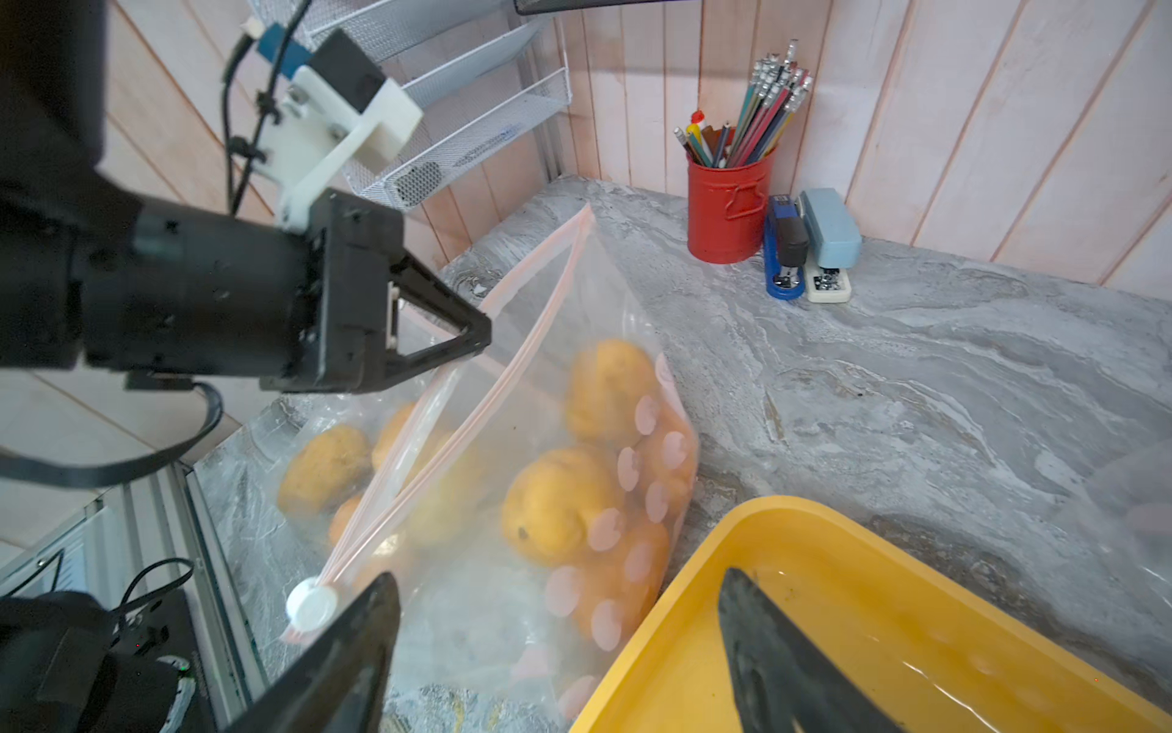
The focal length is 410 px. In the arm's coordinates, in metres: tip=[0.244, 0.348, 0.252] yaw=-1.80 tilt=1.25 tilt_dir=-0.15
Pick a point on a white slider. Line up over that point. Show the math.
White slider: pixel (311, 606)
Where the gripper would land: (648, 719)
Offset right in the picture ~ -0.105 m
Offset up in the picture ~ 0.015 m
Picture right, in the arm's axes = (cos(yaw), sin(yaw)) = (cos(-1.80), sin(-1.80)) = (-0.227, -0.974)
Picture up, in the arm's axes = (-sin(yaw), cos(yaw)) = (0.974, -0.227)
Move = offset right * picture right + offset up * picture up = -0.105 * (-0.227, -0.974) + 0.015 * (0.974, -0.227) = (0.038, 0.099) m
Target = tip + move = (0.244, 0.348) + (0.038, 0.099) = (0.282, 0.447) m
Distance to move = sqrt(0.038**2 + 0.099**2) = 0.106 m
Lined up to begin with (within 0.02 m)? 0.106 >= 0.02, so no
